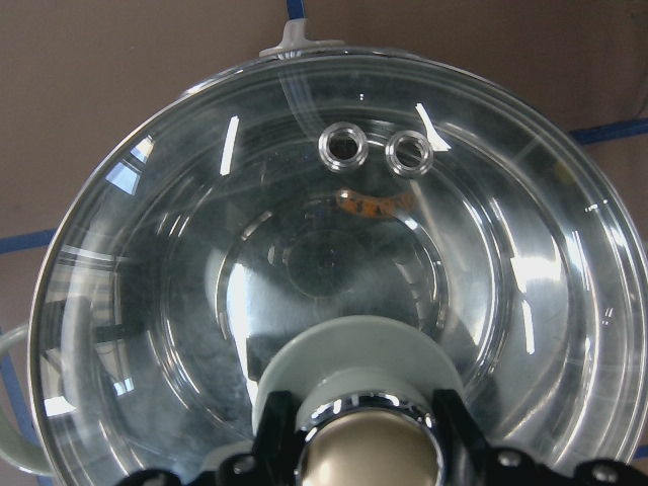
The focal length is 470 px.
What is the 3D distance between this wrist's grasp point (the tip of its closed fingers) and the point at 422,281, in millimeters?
106

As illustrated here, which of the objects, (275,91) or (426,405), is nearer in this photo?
(426,405)

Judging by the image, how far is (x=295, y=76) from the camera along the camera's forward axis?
17.0 centimetres

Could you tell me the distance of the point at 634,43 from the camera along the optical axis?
29.3 cm

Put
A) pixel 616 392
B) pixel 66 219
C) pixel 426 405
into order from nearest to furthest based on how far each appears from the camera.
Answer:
pixel 426 405 → pixel 66 219 → pixel 616 392

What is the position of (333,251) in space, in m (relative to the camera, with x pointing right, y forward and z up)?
(0.002, 0.253, -0.006)

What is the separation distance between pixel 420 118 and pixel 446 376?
0.318ft

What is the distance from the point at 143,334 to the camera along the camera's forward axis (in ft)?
0.71

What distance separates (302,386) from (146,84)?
228mm

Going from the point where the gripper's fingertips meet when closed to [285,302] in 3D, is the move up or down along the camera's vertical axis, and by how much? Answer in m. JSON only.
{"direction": "up", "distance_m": 0.026}

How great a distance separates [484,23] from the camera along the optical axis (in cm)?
28.8

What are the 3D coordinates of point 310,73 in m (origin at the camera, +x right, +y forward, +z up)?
(-0.007, 0.170, 0.061)

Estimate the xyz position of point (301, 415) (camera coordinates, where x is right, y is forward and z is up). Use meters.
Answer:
(-0.008, 0.136, -0.051)

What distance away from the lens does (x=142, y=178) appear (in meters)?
0.18

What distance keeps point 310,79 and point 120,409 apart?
6.26 inches

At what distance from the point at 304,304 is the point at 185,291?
0.06 meters

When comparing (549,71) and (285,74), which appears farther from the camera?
(549,71)

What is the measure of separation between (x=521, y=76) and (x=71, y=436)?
30.8 centimetres

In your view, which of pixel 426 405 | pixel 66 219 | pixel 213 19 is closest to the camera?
pixel 426 405

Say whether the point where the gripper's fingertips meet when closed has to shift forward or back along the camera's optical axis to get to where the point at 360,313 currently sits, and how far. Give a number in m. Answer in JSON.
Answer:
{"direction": "forward", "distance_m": 0.099}

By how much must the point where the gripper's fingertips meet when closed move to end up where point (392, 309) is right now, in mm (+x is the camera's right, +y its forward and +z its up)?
(23, 98, 22)

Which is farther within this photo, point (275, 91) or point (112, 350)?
point (112, 350)

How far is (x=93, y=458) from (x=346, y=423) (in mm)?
124

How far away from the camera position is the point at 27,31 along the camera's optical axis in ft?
0.93

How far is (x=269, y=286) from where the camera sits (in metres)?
0.25

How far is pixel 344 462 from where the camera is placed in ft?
0.40

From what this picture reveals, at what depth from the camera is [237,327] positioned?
0.25 meters
